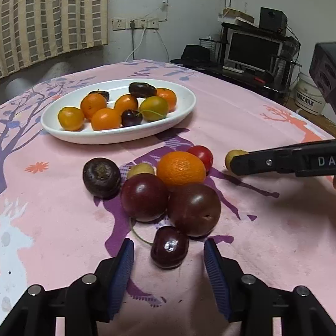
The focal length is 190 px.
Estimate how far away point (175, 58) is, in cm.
116.2
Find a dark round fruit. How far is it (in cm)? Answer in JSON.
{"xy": [101, 177], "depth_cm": 16.2}
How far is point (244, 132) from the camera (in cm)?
26.4
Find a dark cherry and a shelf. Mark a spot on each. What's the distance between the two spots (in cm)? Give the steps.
Dark cherry: at (170, 251), depth ≈ 12.1 cm
Shelf: at (244, 78), depth ≈ 86.8 cm
Difference across the image ≈ 83.3 cm
Depth difference = 86.8 - 12.1 = 74.7 cm
Total distance = √(difference across the image² + depth difference²) = √(83.3² + 74.7²) = 111.9 cm
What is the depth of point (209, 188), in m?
0.140
